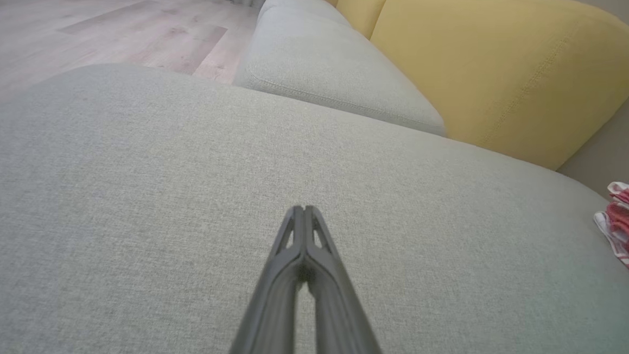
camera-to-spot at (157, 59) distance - 1.31 m
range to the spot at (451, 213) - 0.30 m
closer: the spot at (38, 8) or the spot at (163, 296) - The spot at (163, 296)
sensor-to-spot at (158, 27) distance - 1.70 m
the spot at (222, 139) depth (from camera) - 0.29 m
